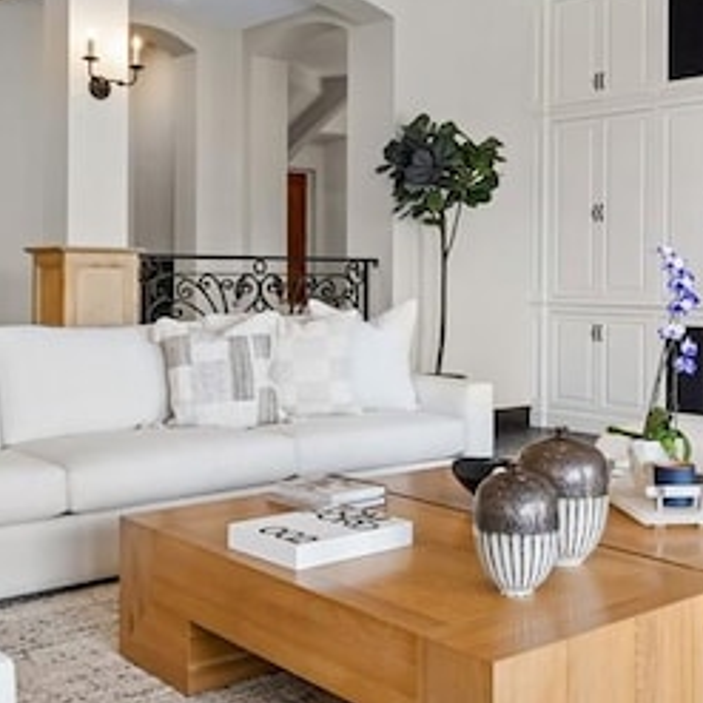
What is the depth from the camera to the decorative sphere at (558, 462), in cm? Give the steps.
Edges: (519, 463), (609, 463)
Real size parallel to the image plane ~ 18.6 cm
Size in the image = 609 - 519 = 90 px
Focal length ~ 1060 px
Depth = focal length * real size / size in the image = 1060 * 18.6 / 90 = 219.1 cm
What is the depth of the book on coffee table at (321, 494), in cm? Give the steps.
Edges: (271, 495), (386, 487)
Real size parallel to the image plane ~ 30.0 cm
Size in the image = sqrt((386 - 271)**2 + (495 - 487)**2) = 115 px
Depth = focal length * real size / size in the image = 1060 * 30.0 / 115 = 276.5 cm
